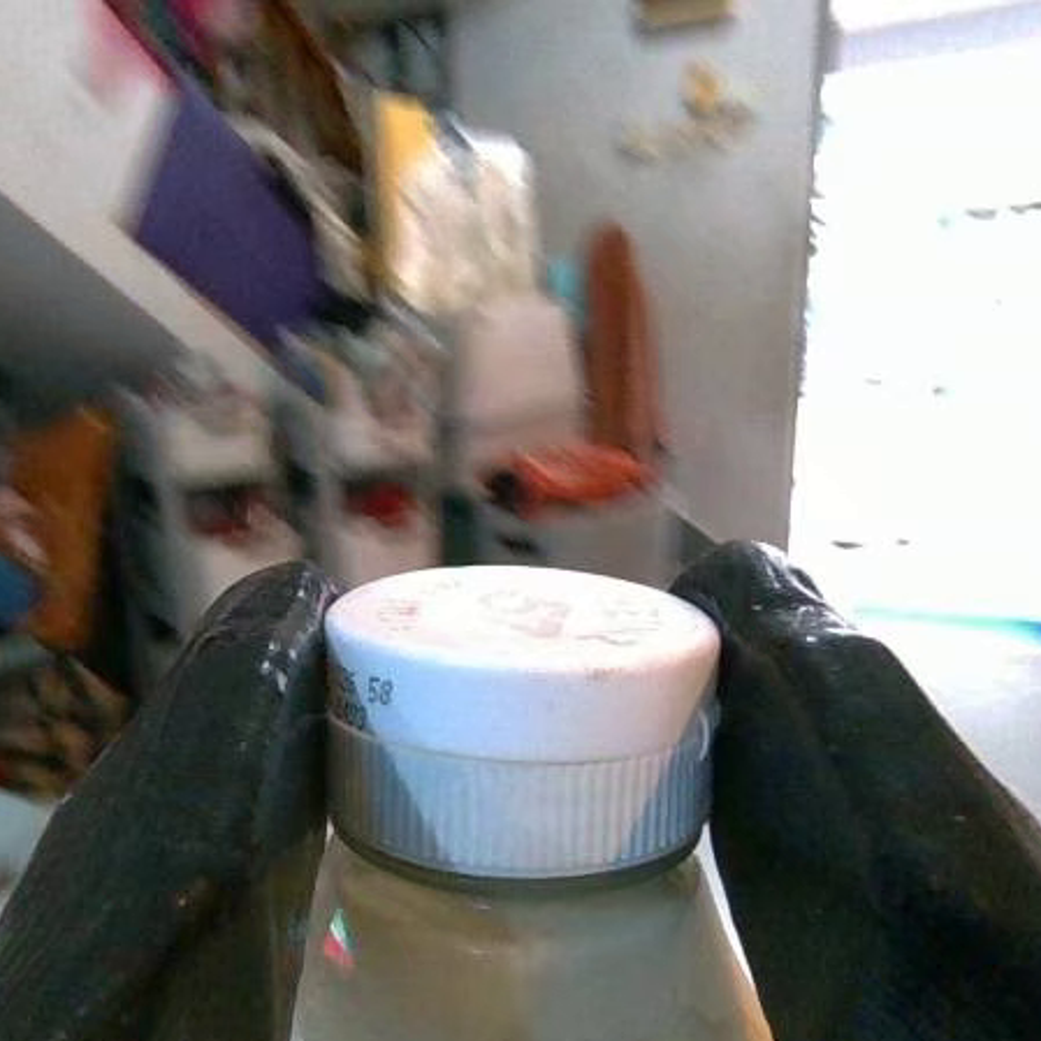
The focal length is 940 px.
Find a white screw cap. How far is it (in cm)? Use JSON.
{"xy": [520, 675], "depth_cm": 7.3}
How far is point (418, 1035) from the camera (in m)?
0.082
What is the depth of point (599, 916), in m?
0.076
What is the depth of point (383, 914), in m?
0.083
